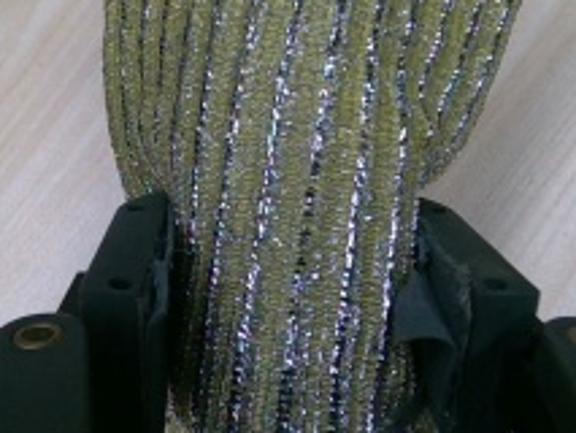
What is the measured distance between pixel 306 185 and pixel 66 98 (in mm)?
114

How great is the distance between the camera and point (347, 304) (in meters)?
0.081

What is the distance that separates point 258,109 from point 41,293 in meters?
0.103

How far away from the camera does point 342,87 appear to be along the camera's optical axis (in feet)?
0.259

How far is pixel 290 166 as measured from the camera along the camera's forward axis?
80mm

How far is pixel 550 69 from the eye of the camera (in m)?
0.160

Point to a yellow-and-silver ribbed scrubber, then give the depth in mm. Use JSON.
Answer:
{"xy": [317, 90], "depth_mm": 79}

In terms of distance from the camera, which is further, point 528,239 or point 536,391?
point 528,239

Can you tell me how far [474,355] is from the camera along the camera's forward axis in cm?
7.8

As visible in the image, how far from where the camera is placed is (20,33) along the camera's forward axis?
0.566 ft

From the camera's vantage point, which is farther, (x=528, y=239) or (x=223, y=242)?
(x=528, y=239)

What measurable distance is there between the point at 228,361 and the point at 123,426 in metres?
0.017

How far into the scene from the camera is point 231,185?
0.082 meters

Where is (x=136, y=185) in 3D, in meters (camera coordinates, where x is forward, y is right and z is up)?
(0.117, -0.031, 0.006)

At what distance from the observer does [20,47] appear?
17.2 cm

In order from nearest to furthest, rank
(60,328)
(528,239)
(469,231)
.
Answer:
(60,328)
(469,231)
(528,239)

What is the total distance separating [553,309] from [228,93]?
0.104 metres

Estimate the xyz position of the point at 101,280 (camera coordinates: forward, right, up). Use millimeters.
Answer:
(75, -25, -8)
